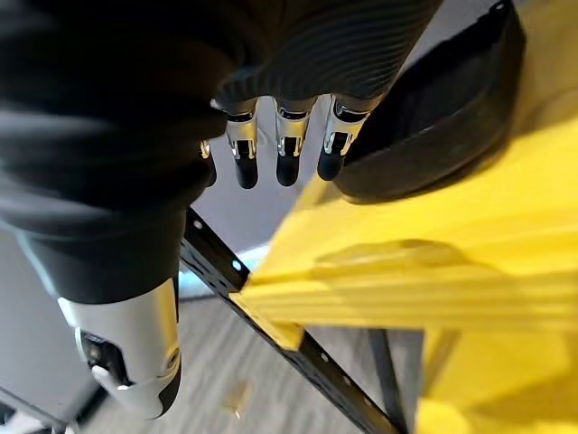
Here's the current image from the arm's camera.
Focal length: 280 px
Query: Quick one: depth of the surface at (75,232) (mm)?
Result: Maybe 55 millimetres.
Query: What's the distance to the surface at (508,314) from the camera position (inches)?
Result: About 6.7 inches from the camera.
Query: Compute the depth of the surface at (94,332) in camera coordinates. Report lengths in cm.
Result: Estimated at 7.5 centimetres.
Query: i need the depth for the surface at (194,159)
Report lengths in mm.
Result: 66 millimetres, roughly.
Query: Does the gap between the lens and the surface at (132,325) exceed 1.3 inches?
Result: Yes.
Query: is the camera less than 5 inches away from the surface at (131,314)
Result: Yes.
